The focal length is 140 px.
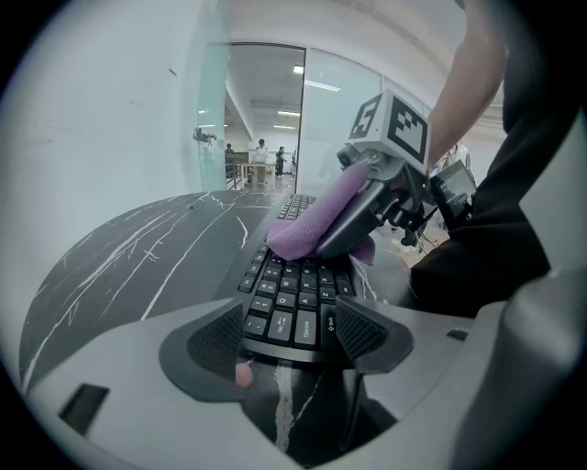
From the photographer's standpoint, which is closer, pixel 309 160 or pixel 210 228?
pixel 210 228

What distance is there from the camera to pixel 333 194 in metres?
0.134

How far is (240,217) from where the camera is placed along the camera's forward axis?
0.317m

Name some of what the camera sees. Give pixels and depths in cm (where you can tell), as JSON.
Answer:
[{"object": "glass wall", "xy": [215, 110]}, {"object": "cloth", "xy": [316, 224], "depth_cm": 13.8}, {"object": "keyboard", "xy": [294, 293], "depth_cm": 11.8}]

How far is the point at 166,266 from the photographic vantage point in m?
0.152

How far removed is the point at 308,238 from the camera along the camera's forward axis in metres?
0.141

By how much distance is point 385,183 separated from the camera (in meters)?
0.112

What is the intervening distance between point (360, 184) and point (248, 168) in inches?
173.35

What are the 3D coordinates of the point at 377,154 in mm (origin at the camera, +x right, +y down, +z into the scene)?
(84, -79, 114)

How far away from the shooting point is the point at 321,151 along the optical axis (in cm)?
157.6

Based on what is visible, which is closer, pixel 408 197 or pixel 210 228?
pixel 408 197

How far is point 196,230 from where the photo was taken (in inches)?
9.61

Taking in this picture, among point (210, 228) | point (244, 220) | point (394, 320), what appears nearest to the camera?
point (394, 320)

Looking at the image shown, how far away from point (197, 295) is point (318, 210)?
0.524 ft

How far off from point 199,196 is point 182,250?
0.375 metres

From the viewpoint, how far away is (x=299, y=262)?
0.157 meters

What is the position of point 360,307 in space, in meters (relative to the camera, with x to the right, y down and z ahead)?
(0.039, 0.042, 0.069)

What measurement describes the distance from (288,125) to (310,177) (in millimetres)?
3212
